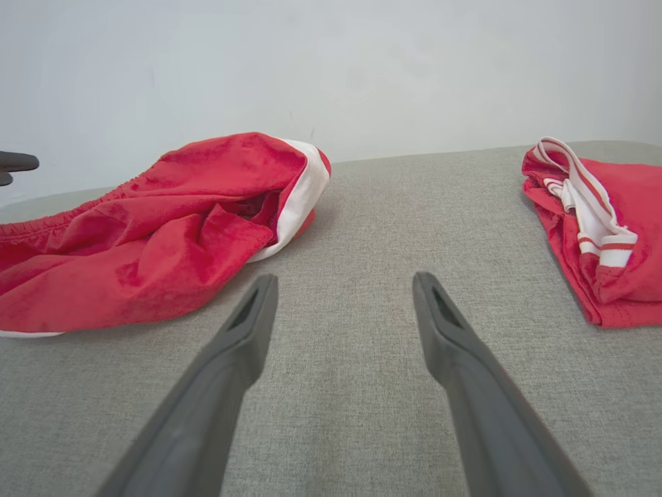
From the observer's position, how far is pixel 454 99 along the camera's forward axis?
1.892 ft

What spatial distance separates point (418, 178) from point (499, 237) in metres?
0.138

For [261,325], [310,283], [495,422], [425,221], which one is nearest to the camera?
[495,422]

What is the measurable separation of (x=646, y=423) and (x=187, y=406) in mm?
196

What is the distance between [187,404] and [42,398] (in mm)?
217

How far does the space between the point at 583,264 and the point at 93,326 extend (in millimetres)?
315

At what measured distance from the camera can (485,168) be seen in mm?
366

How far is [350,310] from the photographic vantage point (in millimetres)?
216

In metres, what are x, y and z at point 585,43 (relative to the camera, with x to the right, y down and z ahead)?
(0.397, -0.322, 0.504)

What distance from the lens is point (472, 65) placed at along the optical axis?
0.547m

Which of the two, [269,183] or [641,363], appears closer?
[641,363]

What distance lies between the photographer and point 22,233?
11.05 inches

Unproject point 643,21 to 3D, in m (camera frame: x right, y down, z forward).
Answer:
(0.475, -0.349, 0.476)

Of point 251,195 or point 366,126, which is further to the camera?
point 366,126

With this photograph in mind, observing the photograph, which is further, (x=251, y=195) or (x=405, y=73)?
(x=405, y=73)

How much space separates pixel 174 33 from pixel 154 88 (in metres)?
0.103

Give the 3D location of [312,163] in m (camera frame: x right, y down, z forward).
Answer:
(-0.013, -0.062, 0.254)

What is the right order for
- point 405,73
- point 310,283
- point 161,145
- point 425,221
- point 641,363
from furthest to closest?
1. point 161,145
2. point 405,73
3. point 425,221
4. point 310,283
5. point 641,363

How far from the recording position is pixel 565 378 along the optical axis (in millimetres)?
158

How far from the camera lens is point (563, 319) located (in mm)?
184

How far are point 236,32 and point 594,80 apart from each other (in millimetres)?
589

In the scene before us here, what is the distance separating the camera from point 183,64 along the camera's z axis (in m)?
0.611

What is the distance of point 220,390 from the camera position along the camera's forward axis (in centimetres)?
7.0
